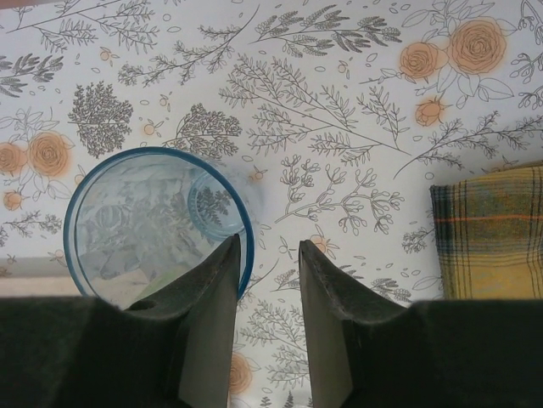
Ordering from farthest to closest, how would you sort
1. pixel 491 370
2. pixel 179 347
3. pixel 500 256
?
pixel 500 256, pixel 179 347, pixel 491 370

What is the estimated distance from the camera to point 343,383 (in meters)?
0.065

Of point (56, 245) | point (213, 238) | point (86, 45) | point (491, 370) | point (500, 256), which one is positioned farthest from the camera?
point (56, 245)

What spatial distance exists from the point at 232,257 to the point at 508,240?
19.9 centimetres

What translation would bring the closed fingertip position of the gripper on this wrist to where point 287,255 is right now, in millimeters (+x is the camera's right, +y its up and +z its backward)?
(13, -24, -127)

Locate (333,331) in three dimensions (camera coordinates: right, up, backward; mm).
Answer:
(12, -25, -65)

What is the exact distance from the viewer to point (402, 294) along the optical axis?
0.267 meters

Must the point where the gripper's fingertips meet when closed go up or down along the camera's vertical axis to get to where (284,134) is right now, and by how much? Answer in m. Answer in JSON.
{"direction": "up", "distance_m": 0.073}

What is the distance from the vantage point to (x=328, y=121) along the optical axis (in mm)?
261

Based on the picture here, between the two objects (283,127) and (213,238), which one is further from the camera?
(283,127)

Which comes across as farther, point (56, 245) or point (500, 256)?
point (56, 245)

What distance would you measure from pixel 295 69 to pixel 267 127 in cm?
5.0

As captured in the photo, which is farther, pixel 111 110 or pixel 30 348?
pixel 111 110

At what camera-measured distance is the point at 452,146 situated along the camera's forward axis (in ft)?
0.825

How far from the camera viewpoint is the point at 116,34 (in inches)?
10.85

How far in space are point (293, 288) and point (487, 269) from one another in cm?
14.2

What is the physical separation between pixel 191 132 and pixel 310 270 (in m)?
0.204

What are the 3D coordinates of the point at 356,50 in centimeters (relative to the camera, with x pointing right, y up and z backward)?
(6.4, 11.6, -25.3)

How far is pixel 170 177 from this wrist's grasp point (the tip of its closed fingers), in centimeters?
7.7

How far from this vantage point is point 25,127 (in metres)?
0.295

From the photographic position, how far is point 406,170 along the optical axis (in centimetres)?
25.7

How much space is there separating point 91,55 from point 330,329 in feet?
1.013

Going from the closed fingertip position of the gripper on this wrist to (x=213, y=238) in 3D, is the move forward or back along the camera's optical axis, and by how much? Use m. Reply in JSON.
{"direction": "forward", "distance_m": 0.046}

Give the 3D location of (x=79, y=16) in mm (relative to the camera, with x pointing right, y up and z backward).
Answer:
(-163, 156, -278)

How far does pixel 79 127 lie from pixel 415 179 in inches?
11.20

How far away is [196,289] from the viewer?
0.087 meters

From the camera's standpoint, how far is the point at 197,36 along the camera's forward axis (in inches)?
10.53
